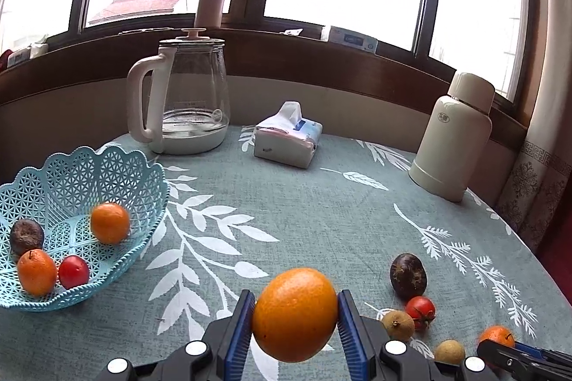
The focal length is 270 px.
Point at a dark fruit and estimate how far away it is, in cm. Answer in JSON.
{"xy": [408, 276], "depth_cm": 22.6}
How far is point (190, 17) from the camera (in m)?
0.51
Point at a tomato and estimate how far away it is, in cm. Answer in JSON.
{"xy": [420, 312], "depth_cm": 19.7}
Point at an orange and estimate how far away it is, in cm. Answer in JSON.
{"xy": [294, 315], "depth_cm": 10.2}
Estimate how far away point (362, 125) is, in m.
0.64
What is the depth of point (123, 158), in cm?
24.2
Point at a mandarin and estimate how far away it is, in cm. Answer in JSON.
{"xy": [497, 335], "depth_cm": 17.2}
